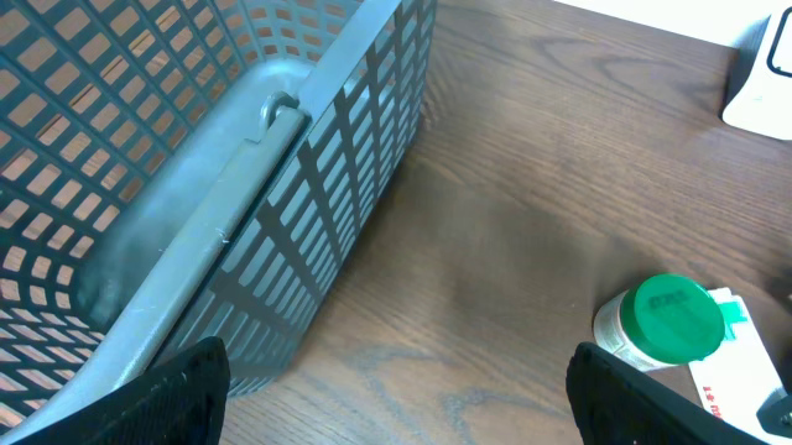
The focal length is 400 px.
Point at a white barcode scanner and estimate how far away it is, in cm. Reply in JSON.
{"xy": [757, 110], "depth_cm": 44.0}
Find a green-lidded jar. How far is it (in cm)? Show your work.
Position in the image: (658, 325)
Endpoints: (643, 282), (671, 364)
Size in the image = √((671 - 643)² + (364 - 282)²) = 87 px
Real size ≈ 6.2 cm
Depth = focal length × real size / size in the image = 400 × 6.2 / 87 = 28.5 cm
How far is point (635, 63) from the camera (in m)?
0.516
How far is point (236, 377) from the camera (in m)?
0.241
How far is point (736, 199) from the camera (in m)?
0.428
